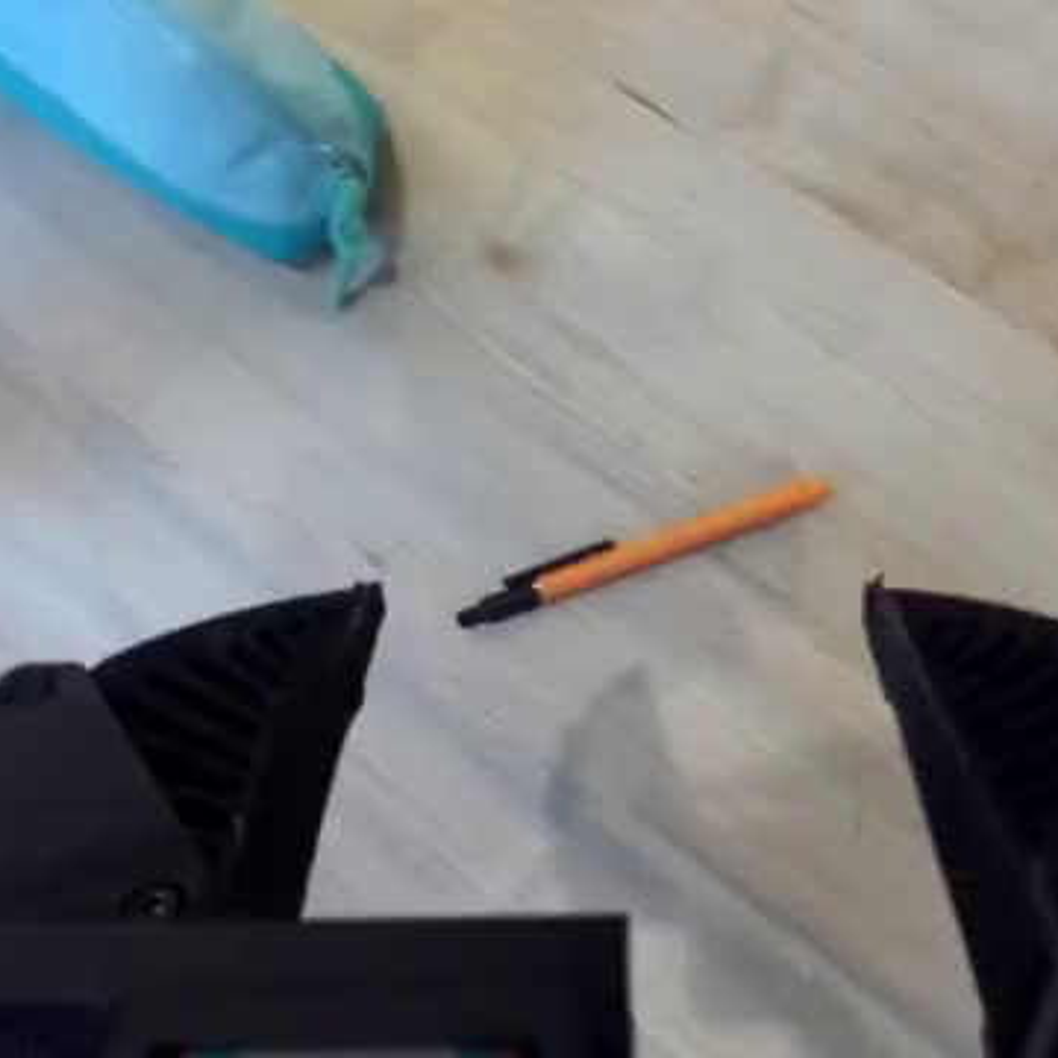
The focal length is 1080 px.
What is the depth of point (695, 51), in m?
0.430
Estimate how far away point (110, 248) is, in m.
0.452
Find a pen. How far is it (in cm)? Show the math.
Position in the image: (648, 551)
Endpoints: (456, 616), (826, 482)
Size in pixels = √((826 - 456)² + (616 - 482)²) = 394 px
Actual size ≈ 14.5 cm
Distance = focal length × actual size / size in pixels = 1080 × 14.5 / 394 = 39.7 cm
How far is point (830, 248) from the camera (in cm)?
41.1
